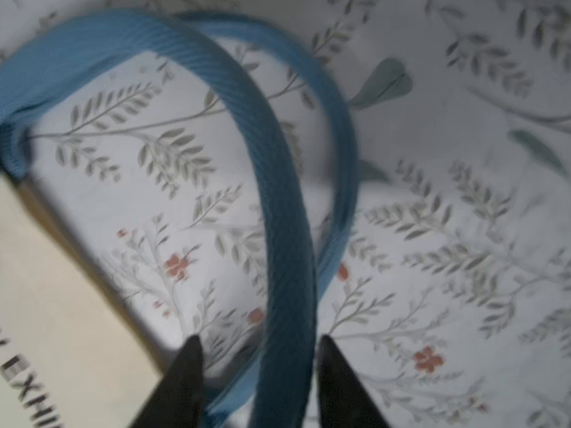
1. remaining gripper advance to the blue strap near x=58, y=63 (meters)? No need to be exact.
Around 0.07 meters.
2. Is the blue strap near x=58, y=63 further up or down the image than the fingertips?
Up.
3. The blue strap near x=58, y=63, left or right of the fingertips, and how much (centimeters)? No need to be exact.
Left 9 centimeters.
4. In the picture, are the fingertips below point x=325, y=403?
No.
